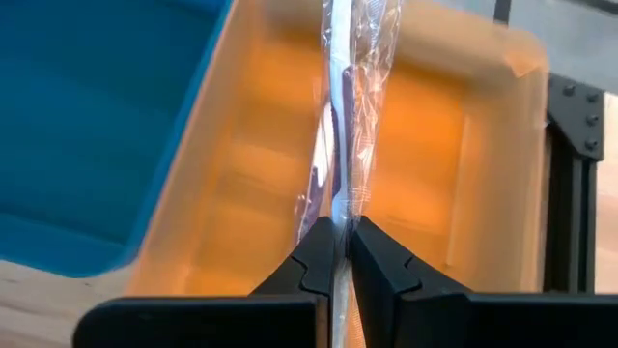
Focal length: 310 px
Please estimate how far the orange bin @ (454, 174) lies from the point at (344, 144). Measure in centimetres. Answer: 15.3
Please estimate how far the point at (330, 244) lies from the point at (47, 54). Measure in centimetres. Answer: 24.3
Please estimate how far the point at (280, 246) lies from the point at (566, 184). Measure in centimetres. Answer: 21.9
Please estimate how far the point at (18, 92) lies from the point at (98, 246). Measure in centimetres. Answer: 11.5
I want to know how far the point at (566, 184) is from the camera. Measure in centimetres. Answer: 23.6
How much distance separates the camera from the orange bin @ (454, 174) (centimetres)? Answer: 23.6
